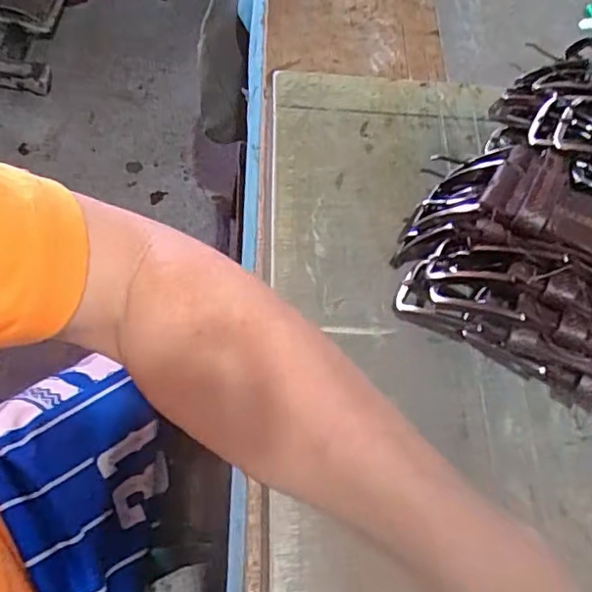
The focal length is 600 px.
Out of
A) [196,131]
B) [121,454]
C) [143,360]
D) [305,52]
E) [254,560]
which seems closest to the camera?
[143,360]

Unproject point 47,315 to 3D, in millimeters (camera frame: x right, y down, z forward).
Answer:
(-107, 8, 256)

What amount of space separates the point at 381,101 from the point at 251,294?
227mm

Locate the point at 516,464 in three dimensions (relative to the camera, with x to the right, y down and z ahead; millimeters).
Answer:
(120, 90, 336)

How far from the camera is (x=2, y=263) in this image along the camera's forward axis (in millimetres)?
241

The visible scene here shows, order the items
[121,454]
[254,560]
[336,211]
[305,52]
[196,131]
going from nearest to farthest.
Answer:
1. [254,560]
2. [336,211]
3. [305,52]
4. [121,454]
5. [196,131]

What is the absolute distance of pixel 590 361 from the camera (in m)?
0.32

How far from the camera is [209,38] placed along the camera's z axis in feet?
2.67

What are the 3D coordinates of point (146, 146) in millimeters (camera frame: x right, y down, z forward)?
(-373, -375, 1450)

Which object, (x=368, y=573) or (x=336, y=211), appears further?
(x=336, y=211)

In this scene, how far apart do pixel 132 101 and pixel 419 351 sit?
54.50 inches

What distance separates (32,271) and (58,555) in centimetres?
30.2

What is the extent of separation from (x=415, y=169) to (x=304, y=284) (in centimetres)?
12.5

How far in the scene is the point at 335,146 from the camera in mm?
415

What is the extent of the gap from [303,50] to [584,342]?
31.2 centimetres

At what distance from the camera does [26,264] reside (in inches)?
9.70

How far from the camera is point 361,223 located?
1.284 ft

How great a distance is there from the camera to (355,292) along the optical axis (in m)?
0.37

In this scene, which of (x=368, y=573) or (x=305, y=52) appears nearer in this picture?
(x=368, y=573)

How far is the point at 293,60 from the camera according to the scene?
47.2 cm

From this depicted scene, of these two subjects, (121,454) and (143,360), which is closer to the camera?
(143,360)

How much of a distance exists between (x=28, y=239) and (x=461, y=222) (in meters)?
0.22

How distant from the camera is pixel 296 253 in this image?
37.5 centimetres
